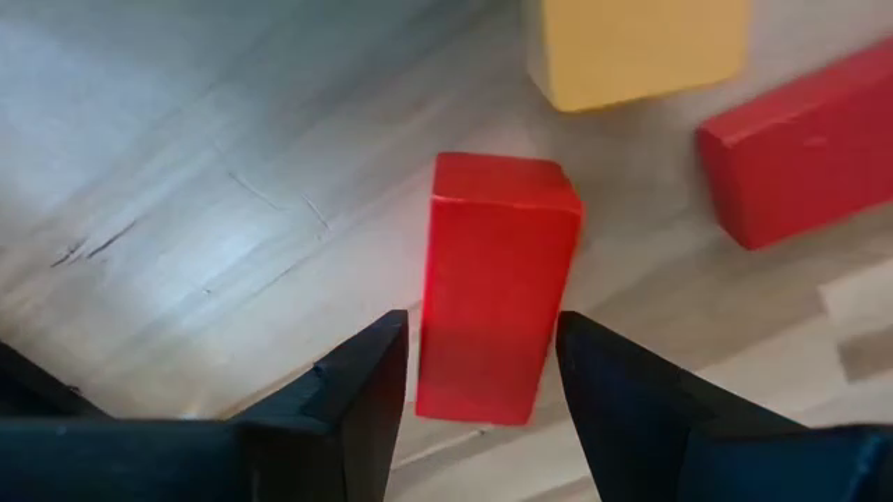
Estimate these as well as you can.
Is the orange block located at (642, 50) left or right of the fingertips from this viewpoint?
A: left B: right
B: right

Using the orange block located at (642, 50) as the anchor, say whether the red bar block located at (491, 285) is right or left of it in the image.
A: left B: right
A: left

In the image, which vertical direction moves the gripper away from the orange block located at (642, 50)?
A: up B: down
B: down

